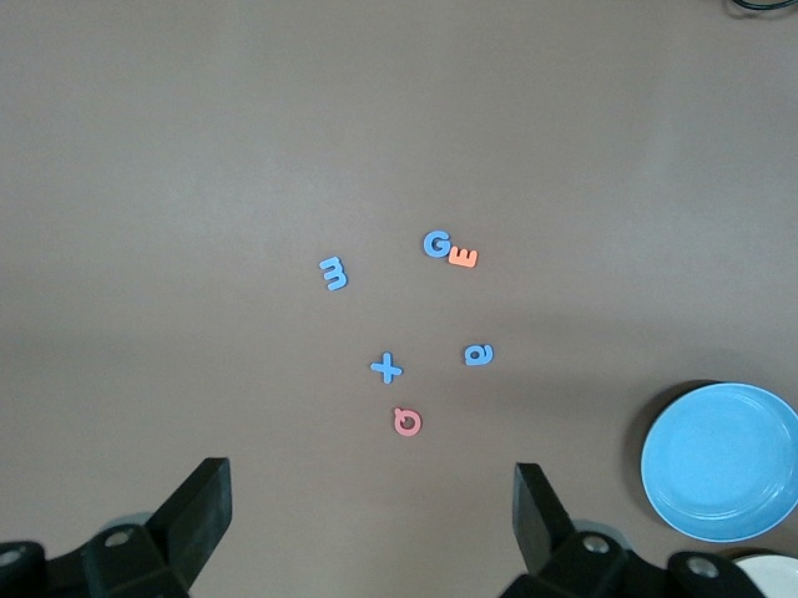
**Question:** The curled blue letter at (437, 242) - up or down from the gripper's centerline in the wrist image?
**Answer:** up

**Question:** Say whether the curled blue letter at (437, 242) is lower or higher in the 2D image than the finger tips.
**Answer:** higher

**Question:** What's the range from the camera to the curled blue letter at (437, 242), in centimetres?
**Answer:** approx. 58.0 centimetres

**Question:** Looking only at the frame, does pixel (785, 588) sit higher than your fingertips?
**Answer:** no

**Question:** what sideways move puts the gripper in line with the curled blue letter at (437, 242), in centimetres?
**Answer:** right 5.0 centimetres

